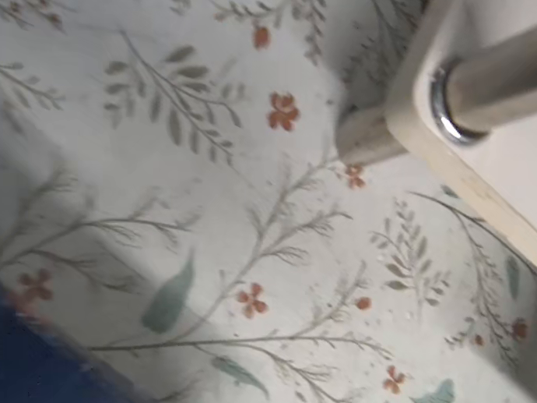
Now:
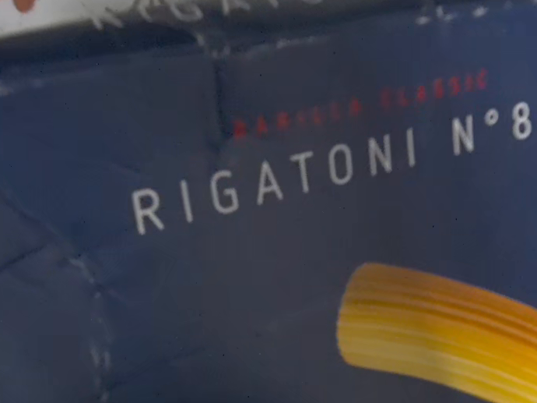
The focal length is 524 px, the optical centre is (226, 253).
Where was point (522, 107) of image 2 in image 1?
moved
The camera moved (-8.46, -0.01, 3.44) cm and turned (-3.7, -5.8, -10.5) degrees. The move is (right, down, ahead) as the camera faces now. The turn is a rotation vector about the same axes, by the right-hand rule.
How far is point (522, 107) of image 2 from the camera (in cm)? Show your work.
Same point in image 1: it moved, so can't triangulate
Depth ≈ 9.1 cm
